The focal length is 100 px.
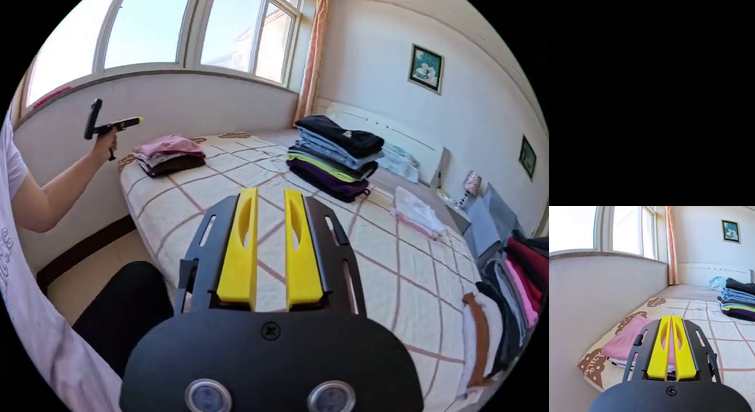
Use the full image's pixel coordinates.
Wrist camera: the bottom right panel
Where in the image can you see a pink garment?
[628, 341]

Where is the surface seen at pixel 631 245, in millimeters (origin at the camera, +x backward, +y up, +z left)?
(-1002, 756, 261)

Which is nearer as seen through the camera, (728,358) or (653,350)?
(653,350)

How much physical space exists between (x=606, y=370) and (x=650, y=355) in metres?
0.343

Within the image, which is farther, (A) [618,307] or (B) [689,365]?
(A) [618,307]

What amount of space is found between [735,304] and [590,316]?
0.937m

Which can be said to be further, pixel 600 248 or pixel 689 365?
pixel 600 248

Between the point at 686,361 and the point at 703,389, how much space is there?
2.6 centimetres

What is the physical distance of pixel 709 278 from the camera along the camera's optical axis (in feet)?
5.749

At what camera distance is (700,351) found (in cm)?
6.8

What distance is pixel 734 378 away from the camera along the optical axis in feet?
0.590

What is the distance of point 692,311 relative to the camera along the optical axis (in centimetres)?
70.1

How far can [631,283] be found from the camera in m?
0.810

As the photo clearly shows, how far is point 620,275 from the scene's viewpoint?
68.1cm

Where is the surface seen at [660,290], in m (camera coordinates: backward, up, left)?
(-1.528, 0.297, -0.138)

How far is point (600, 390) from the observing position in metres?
0.231

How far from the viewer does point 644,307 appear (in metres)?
0.861

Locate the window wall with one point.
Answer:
(571, 304)

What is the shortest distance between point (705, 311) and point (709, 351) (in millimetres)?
705
